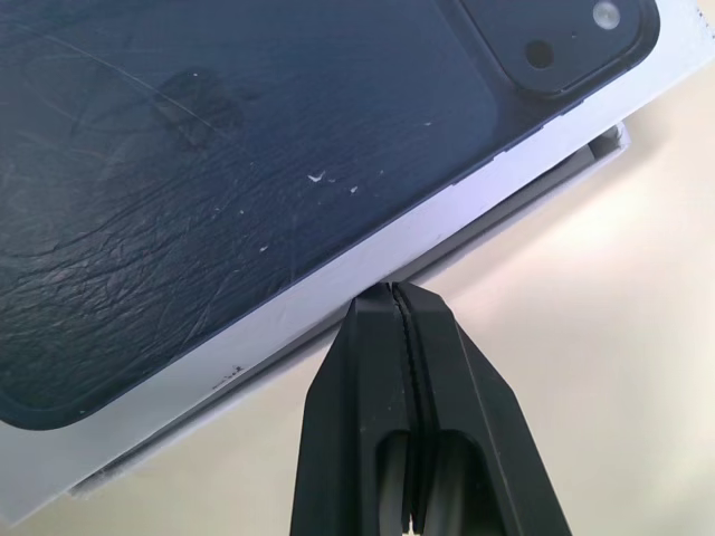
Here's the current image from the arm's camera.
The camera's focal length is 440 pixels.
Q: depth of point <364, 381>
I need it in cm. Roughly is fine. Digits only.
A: 6
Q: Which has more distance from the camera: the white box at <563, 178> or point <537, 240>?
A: point <537, 240>
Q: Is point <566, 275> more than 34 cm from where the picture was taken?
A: no
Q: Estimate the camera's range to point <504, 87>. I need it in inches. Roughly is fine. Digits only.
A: 4
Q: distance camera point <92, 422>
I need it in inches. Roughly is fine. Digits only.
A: 3
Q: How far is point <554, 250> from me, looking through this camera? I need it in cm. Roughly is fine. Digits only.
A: 14
